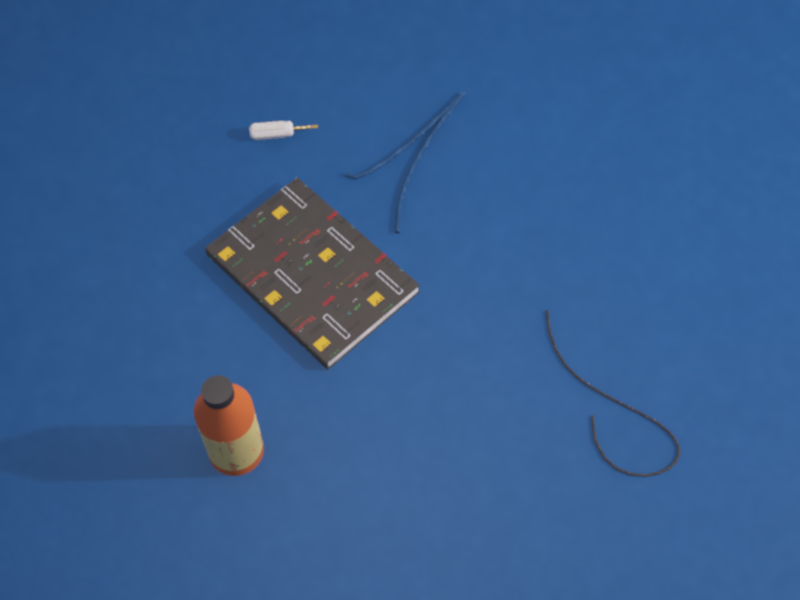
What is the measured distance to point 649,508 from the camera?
4.059 feet

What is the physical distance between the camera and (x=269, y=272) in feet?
4.46

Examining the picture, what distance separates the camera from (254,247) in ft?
4.52

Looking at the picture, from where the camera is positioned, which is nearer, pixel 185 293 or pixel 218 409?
pixel 218 409

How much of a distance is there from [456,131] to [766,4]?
0.46 metres

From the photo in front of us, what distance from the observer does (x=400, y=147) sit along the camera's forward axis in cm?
145.9

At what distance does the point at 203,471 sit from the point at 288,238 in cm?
28.8

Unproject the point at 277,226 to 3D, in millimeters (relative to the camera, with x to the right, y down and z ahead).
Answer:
(-141, -85, 1391)

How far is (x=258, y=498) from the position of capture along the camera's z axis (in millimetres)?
1245

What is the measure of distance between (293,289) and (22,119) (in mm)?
429

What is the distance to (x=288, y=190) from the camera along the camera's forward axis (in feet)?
4.65

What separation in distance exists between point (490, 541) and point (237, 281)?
1.335ft

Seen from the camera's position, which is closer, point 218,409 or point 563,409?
point 218,409

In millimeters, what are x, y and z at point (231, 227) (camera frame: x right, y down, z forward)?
(-194, -83, 1391)

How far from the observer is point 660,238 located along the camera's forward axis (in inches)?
55.09

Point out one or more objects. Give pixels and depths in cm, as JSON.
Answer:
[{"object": "book", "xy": [312, 272], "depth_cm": 136.0}, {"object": "bottle", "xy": [228, 426], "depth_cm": 116.3}]

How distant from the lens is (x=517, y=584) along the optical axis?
1.20 meters
